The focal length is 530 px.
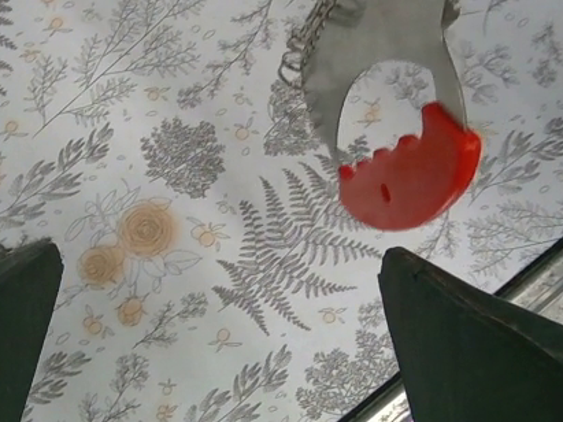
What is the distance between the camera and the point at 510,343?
0.089m

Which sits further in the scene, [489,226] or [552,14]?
[552,14]

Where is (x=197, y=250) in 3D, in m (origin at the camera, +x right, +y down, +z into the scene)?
(-0.059, 0.027, 0.372)

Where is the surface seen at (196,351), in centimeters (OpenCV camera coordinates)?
(-5.8, 9.5, 36.1)

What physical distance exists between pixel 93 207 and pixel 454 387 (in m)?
0.311

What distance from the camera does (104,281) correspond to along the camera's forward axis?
1.185ft

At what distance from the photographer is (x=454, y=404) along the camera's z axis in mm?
109

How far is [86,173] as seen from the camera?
0.372 m

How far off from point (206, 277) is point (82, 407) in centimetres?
11.9

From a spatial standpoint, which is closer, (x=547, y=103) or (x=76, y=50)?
(x=76, y=50)

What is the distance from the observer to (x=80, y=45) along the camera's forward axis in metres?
0.387

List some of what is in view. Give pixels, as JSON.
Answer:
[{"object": "keyring", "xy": [389, 33]}]

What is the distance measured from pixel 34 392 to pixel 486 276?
1.053ft

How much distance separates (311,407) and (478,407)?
282 millimetres

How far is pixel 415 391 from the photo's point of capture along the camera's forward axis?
13.0 cm

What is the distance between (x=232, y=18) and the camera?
40.3 cm

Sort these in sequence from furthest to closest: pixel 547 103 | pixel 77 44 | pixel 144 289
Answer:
pixel 547 103, pixel 77 44, pixel 144 289

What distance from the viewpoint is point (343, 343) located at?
37.3cm
